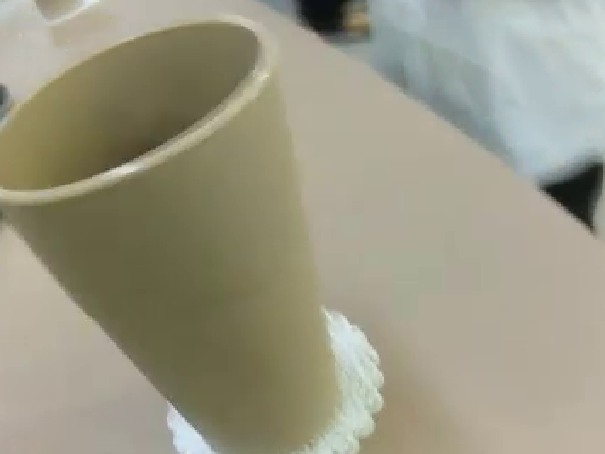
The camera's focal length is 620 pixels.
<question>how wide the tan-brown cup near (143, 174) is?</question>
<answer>72 millimeters</answer>
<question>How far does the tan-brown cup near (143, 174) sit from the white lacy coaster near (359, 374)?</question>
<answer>165 millimeters</answer>
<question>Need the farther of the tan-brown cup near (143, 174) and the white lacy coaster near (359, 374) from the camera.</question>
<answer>the white lacy coaster</answer>
